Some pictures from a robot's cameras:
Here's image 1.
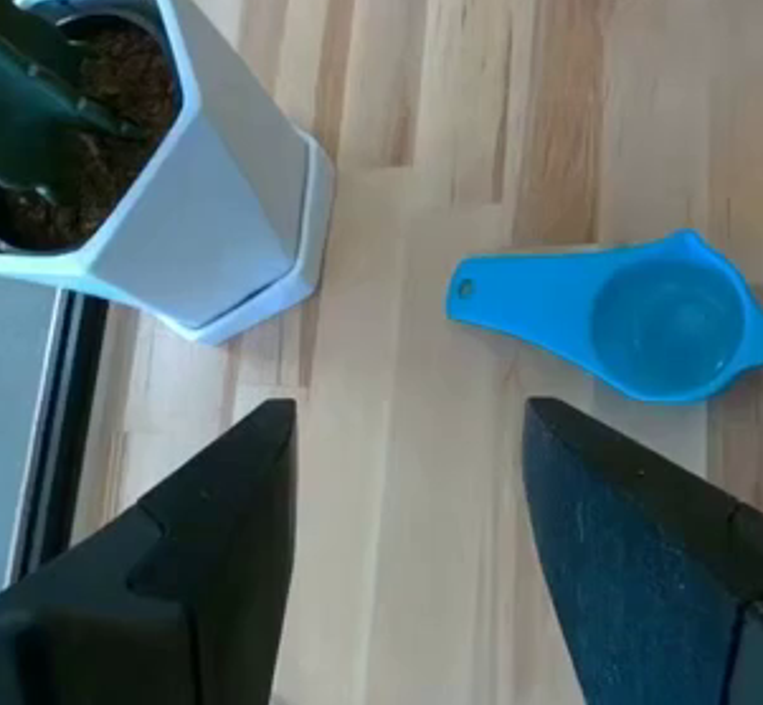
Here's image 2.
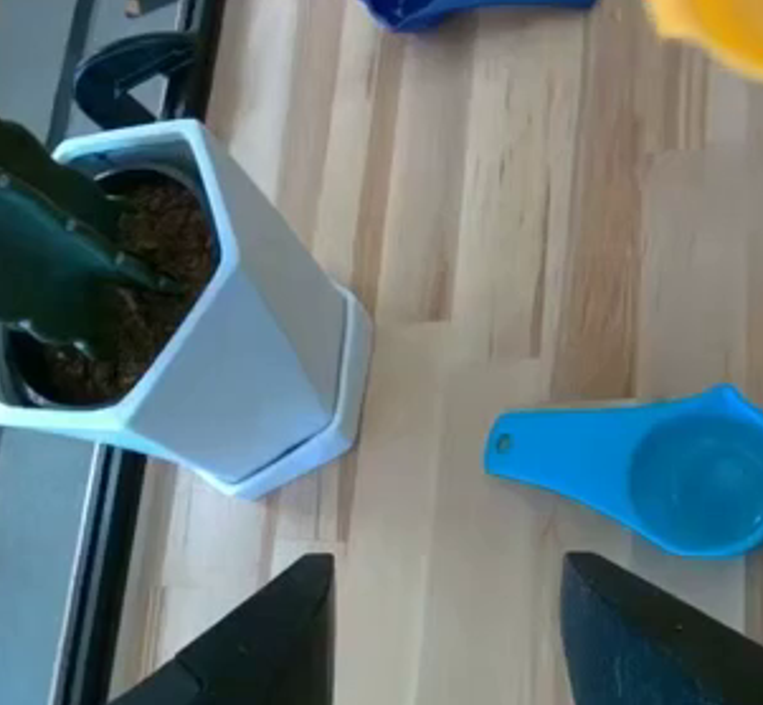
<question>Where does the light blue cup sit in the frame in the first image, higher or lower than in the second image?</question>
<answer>higher</answer>
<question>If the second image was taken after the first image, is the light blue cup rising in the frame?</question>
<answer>no</answer>
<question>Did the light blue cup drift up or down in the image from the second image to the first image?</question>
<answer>up</answer>
